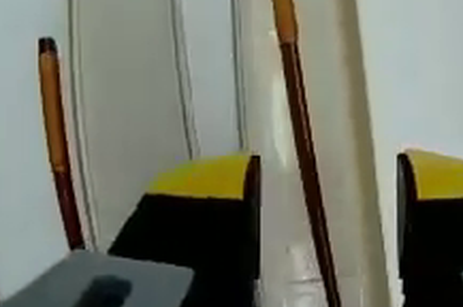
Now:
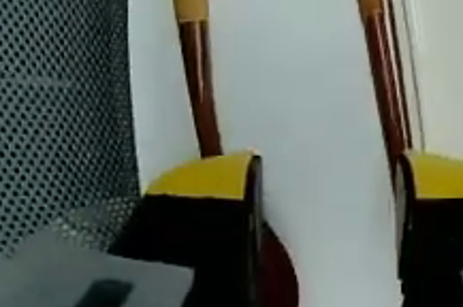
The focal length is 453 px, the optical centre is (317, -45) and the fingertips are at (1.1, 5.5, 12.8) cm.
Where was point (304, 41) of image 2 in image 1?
[19, 187]
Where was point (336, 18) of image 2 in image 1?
[35, 169]
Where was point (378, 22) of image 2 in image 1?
[64, 177]
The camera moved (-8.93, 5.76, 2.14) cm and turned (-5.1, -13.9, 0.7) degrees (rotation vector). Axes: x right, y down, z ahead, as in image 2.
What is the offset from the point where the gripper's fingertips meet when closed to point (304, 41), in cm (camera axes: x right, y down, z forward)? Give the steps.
In image 1: (19, 187)
Lens distortion: too large to triangulate
Estimated depth ≈ 16.5 cm
Right of the camera = (x − centre x) × depth ÷ focal length = (304 − 317) × 16.5 ÷ 453 = -0.5 cm
Down from the camera = (y − centre y) × depth ÷ focal length = (41 − (-45)) × 16.5 ÷ 453 = 3.1 cm
From the fingertips = (right, down, depth) − fingertips = (-0.5, 3.1, 16.5) − (1.1, 5.5, 12.8) = (-1.6, -2.4, 3.7) cm
Is that point where the fingertips would close? no
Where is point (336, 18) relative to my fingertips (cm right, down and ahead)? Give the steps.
In image 1: (35, 169)
Lens distortion: too large to triangulate
Estimated depth ≈ 16.7 cm
Right of the camera = (x − centre x) × depth ÷ focal length = (336 − 317) × 16.7 ÷ 453 = 0.7 cm
Down from the camera = (y − centre y) × depth ÷ focal length = (18 − (-45)) × 16.7 ÷ 453 = 2.3 cm
From the fingertips = (right, down, depth) − fingertips = (0.7, 2.3, 16.7) − (1.1, 5.5, 12.8) = (-0.4, -3.2, 3.9) cm
Is that point where the fingertips would close? no
